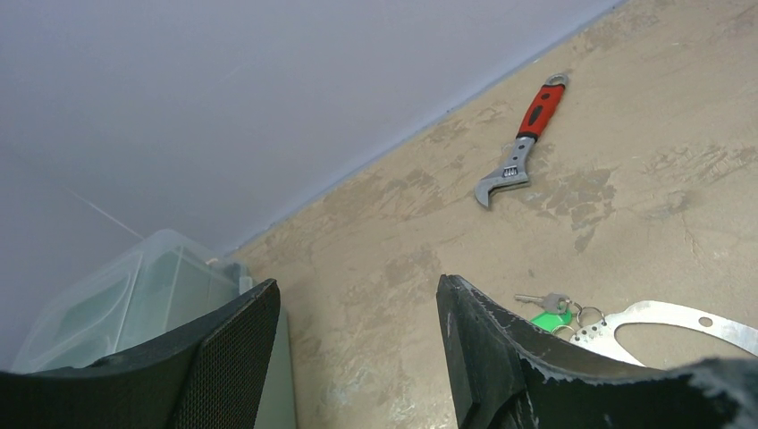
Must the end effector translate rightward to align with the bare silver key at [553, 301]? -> Yes
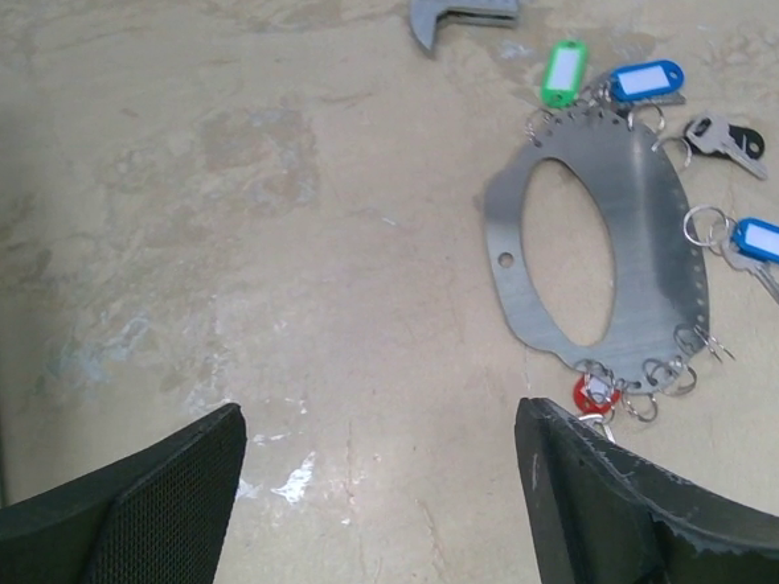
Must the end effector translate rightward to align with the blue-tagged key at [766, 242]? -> Yes
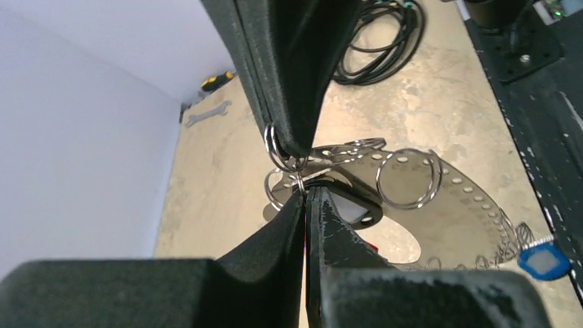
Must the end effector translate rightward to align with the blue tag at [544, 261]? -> Yes
